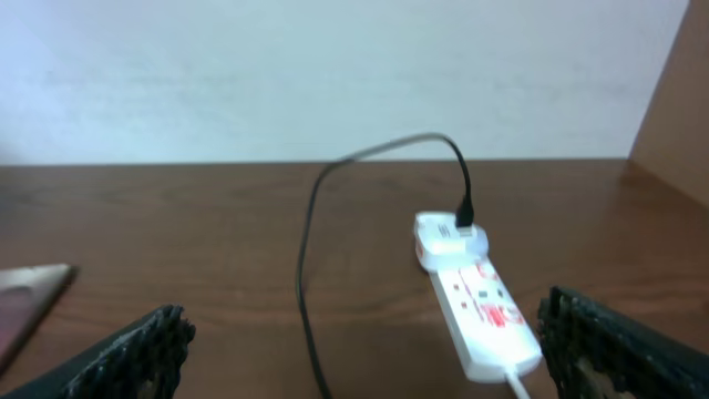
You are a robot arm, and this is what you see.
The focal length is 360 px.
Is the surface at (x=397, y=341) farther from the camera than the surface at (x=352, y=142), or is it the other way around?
The surface at (x=352, y=142).

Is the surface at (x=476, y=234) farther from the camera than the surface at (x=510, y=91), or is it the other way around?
The surface at (x=510, y=91).

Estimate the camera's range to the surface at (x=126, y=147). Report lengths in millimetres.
Approximately 597 millimeters.

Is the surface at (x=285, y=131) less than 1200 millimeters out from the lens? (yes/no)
Yes.

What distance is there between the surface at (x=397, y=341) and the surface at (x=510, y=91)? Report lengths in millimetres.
Approximately 461 millimeters.

